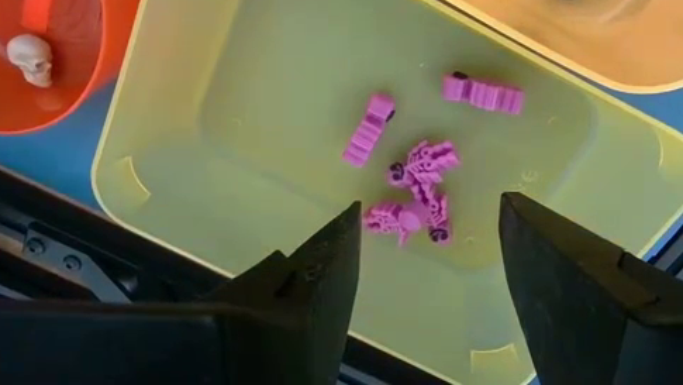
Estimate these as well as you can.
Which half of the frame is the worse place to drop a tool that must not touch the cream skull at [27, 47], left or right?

left

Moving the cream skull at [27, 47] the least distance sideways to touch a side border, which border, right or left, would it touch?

left

